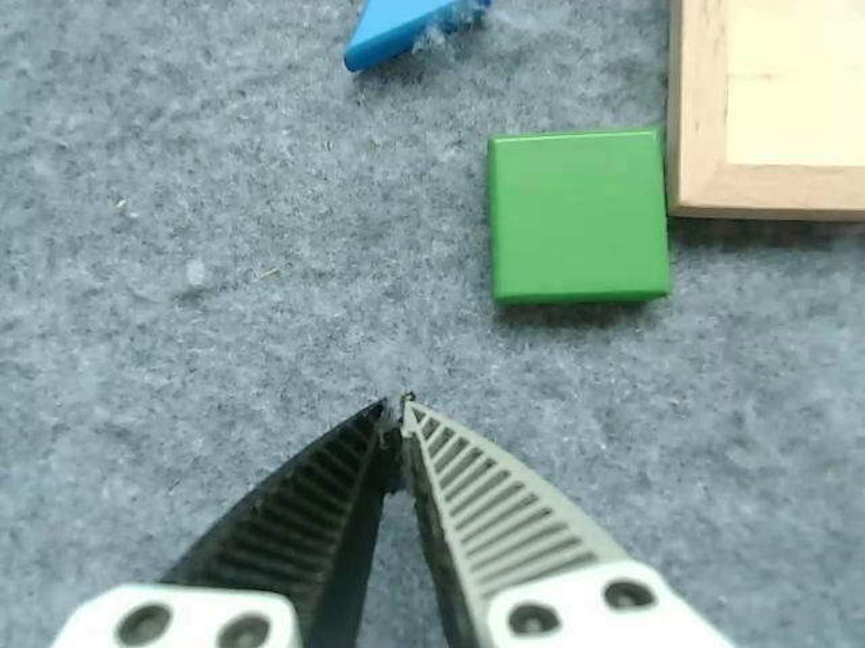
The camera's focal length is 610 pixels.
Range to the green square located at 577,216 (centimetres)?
Its depth is about 12.4 cm.

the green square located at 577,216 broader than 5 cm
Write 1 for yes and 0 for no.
0

